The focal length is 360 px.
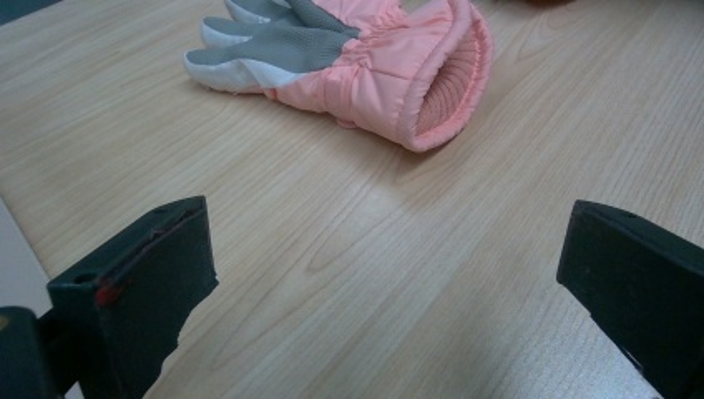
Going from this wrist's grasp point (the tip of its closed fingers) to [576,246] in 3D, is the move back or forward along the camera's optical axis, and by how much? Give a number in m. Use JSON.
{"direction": "back", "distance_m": 0.030}

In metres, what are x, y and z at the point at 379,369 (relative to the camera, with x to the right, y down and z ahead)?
(0.009, 0.059, 0.125)

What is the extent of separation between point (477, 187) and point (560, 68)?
112 millimetres

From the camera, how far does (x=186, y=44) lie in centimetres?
30.1

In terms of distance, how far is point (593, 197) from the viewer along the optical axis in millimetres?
159

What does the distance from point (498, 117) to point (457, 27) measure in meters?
0.056

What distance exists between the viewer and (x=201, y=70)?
240mm

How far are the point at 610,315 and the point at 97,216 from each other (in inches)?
8.62

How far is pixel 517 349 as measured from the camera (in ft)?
0.406

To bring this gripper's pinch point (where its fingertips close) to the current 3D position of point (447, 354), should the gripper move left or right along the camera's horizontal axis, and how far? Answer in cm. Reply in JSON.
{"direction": "right", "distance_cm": 2.4}

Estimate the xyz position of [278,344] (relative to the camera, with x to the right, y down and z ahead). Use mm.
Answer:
(-28, 54, 135)

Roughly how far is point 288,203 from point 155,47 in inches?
8.99

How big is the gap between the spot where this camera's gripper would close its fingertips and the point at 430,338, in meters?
0.049

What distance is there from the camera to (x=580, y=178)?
0.166 metres

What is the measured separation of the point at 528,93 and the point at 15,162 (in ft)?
1.042

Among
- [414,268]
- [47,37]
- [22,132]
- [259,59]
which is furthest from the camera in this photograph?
[47,37]

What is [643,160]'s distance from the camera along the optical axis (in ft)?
0.552

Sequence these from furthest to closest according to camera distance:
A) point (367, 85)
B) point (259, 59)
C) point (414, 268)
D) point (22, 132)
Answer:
1. point (22, 132)
2. point (259, 59)
3. point (367, 85)
4. point (414, 268)

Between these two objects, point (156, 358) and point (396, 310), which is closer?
point (156, 358)

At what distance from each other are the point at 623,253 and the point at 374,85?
127mm

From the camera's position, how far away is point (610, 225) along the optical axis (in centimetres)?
7.4

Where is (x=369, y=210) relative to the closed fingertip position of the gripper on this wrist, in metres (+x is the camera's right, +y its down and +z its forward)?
(-0.002, -0.003, 0.055)

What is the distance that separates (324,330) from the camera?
0.136 meters

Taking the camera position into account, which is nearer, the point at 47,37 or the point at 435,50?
the point at 435,50

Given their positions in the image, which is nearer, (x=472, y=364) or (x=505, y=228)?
(x=472, y=364)

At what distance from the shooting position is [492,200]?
0.164 m

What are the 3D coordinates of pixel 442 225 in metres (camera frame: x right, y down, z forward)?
(0.040, 0.011, 0.159)
